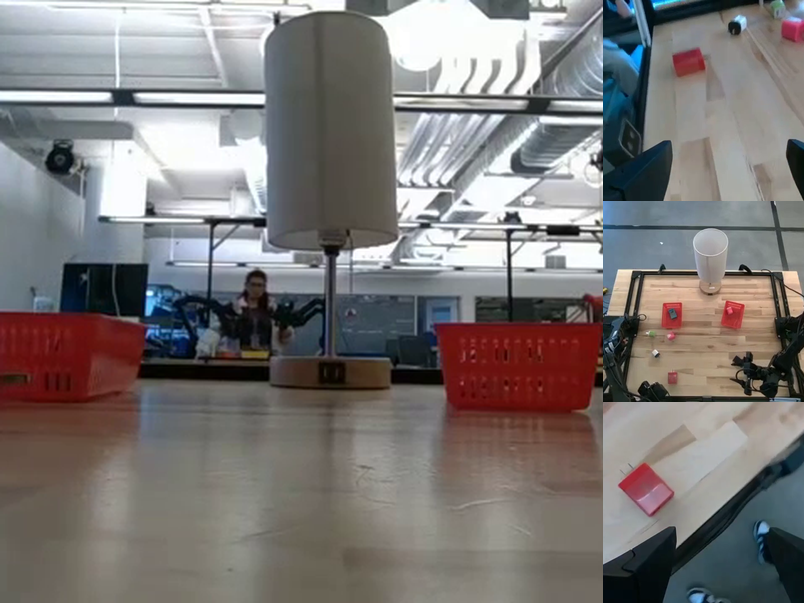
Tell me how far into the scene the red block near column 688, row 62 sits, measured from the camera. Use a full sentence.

In this image, the depth of the red block near column 688, row 62 is roughly 37.3 centimetres.

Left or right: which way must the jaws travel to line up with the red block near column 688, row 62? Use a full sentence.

The red block near column 688, row 62 lies to the gripper's left.

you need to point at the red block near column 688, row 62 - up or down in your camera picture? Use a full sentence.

For the fingers to point right at the red block near column 688, row 62, the wrist-cam view says move up.

